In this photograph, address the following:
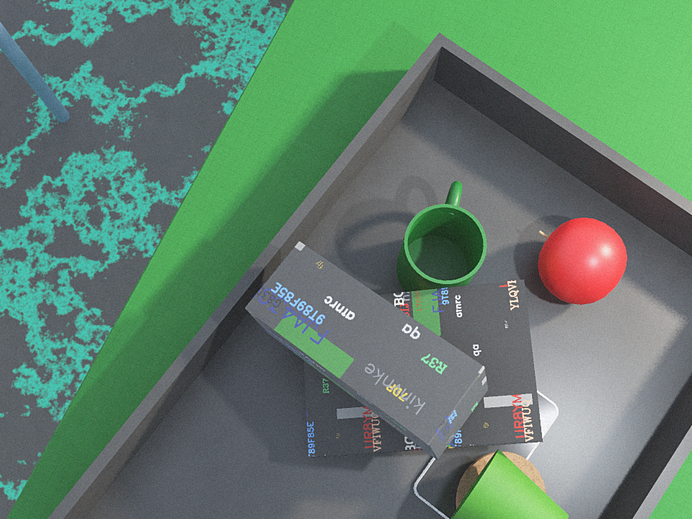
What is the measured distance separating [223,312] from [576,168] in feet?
1.235

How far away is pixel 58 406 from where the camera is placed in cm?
161.5

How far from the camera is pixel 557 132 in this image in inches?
31.04

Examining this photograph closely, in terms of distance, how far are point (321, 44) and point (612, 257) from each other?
1.229ft

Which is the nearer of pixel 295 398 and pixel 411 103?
pixel 295 398

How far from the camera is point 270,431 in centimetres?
77.5

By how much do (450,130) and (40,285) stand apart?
111.4cm

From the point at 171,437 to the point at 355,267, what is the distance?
23.8 cm

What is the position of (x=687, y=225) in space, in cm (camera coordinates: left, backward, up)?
(-32.1, -77.8, 3.2)

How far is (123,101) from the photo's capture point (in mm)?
1774

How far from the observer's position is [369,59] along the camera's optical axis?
87.3 cm

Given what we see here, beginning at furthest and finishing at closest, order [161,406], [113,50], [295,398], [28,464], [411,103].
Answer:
[113,50] → [28,464] → [411,103] → [295,398] → [161,406]

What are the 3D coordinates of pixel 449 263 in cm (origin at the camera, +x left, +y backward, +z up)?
(-10.2, -81.2, -0.4)

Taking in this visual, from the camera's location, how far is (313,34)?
87.9cm

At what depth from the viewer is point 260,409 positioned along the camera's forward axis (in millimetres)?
779

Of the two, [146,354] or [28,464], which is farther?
[28,464]

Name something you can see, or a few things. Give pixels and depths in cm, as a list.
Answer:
- mug [441, 246]: 81.6 cm

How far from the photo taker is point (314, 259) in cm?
69.1
